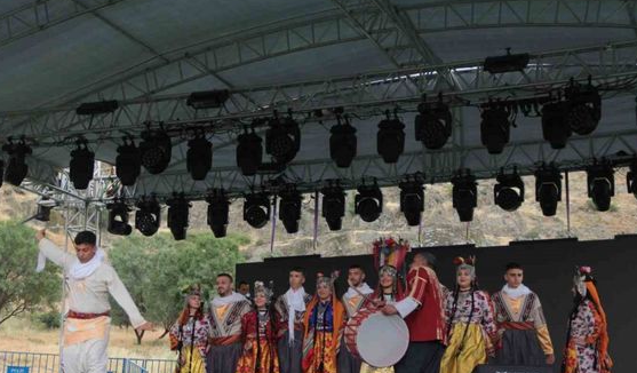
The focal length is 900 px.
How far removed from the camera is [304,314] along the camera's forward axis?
9047mm

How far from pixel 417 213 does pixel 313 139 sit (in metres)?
2.39

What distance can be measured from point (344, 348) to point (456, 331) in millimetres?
1303

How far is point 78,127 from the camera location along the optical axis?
545 inches

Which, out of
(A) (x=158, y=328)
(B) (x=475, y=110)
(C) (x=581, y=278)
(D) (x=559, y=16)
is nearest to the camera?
(C) (x=581, y=278)

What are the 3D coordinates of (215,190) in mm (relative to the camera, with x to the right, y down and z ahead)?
(-1849, 72, 16225)

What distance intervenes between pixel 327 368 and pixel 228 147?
8030 millimetres

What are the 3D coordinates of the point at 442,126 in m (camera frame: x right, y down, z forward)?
(1.50, -0.73, 11.05)

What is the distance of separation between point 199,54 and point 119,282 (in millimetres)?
7151

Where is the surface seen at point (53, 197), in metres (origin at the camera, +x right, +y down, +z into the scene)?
(-4.83, 0.20, 16.38)

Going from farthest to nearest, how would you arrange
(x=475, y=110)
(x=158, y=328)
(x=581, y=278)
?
1. (x=158, y=328)
2. (x=475, y=110)
3. (x=581, y=278)

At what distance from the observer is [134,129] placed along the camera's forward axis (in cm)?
1244

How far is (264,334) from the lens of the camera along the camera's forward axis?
29.0ft

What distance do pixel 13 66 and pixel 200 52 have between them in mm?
2527

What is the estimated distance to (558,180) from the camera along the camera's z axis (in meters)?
14.5

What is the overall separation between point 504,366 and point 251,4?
19.7 feet

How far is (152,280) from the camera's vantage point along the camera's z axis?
1729 inches

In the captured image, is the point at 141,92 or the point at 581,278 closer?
the point at 581,278

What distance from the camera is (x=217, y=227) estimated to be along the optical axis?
16.4 metres

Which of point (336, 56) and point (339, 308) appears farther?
point (336, 56)

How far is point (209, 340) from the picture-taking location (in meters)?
8.77

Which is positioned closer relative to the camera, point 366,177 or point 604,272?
point 604,272

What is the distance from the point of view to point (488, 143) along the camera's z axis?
37.5ft
